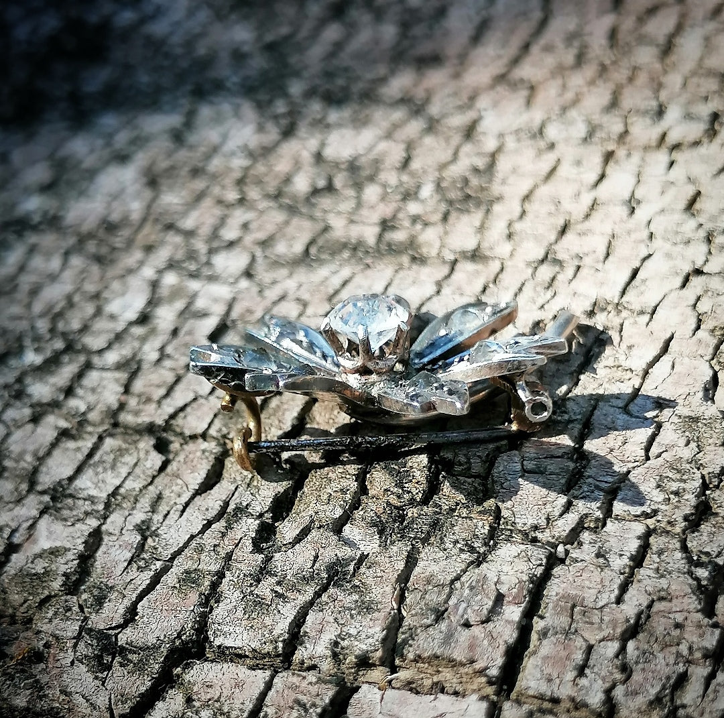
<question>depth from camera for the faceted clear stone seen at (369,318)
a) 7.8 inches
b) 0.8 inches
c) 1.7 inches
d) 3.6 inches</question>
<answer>d</answer>
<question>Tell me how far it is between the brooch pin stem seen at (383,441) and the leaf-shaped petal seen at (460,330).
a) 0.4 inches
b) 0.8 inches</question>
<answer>a</answer>
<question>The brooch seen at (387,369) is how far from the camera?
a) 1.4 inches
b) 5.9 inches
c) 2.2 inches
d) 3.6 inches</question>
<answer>d</answer>
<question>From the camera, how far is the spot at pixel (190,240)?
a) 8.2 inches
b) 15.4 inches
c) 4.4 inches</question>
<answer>c</answer>
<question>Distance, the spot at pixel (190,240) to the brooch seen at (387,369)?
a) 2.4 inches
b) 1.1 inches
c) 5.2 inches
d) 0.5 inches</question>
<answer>b</answer>
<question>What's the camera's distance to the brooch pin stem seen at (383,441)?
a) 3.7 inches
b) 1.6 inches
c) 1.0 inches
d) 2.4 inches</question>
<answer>a</answer>
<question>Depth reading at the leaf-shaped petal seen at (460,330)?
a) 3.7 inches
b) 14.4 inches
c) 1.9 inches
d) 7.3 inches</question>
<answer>a</answer>
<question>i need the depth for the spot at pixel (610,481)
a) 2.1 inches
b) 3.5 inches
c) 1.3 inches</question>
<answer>b</answer>
